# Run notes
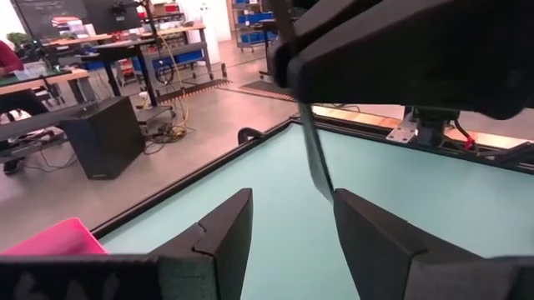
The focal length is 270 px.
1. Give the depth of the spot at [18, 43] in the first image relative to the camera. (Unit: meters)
2.52 metres.
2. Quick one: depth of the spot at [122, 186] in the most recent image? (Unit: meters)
2.19 metres.
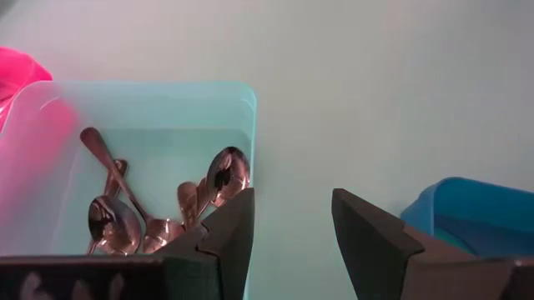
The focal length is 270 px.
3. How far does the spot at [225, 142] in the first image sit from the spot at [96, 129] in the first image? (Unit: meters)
1.12 metres.
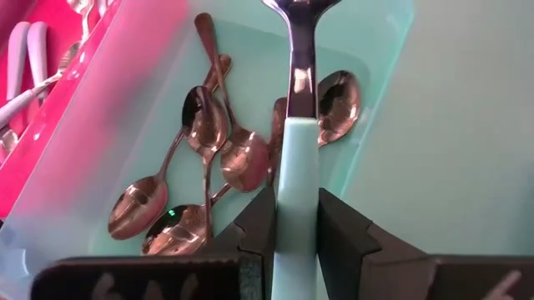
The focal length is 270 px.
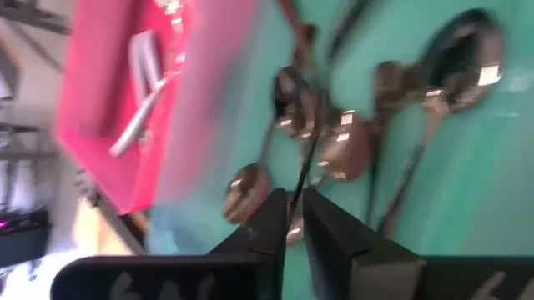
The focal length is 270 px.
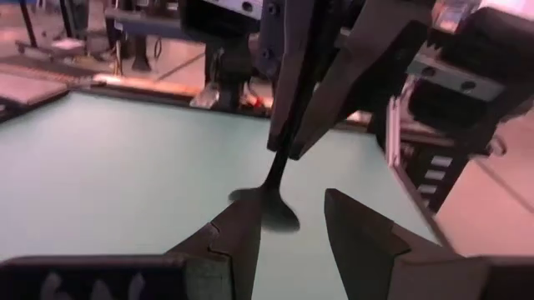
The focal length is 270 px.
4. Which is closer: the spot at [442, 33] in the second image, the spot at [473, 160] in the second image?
The spot at [473, 160] in the second image.
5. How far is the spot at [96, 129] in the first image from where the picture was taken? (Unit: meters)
2.11 metres.
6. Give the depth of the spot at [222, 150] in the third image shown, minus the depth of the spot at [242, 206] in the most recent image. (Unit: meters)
0.13 metres.
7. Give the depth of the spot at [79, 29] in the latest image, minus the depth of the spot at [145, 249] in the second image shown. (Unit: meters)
3.52 metres.
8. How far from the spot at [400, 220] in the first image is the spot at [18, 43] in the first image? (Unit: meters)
3.57 metres.
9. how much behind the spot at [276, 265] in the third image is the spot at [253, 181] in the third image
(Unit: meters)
0.12 metres.
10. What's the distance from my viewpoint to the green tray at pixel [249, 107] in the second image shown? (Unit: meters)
0.24 metres.
